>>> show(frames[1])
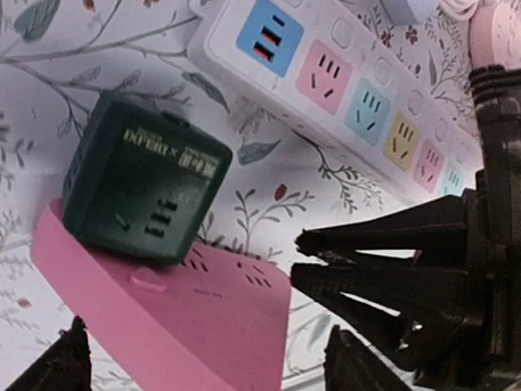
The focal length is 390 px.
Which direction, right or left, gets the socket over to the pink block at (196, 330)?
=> left
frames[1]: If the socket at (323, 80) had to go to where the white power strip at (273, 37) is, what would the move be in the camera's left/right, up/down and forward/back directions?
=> 31 millimeters to the left, 21 millimeters up and 13 millimeters back
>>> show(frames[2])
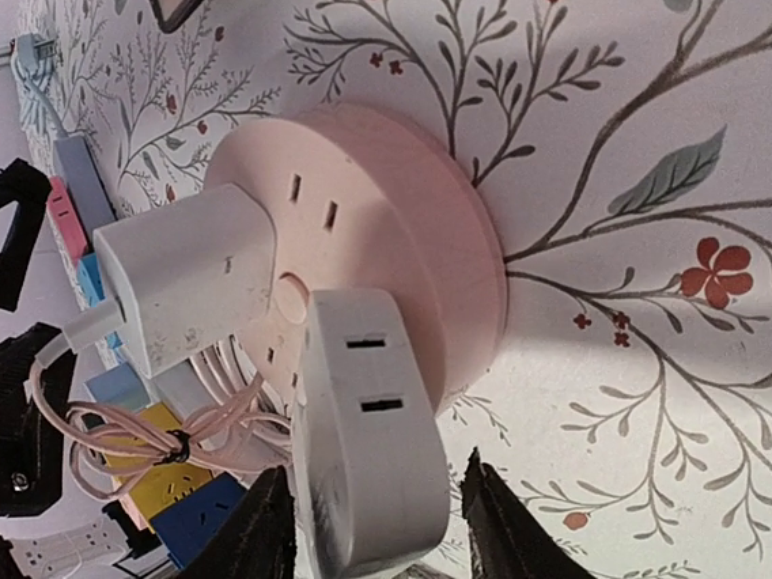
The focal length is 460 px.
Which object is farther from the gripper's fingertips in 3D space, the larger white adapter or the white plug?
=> the larger white adapter
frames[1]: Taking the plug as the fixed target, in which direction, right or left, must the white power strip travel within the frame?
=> left
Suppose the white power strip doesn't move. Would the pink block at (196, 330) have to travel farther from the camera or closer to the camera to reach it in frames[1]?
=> farther
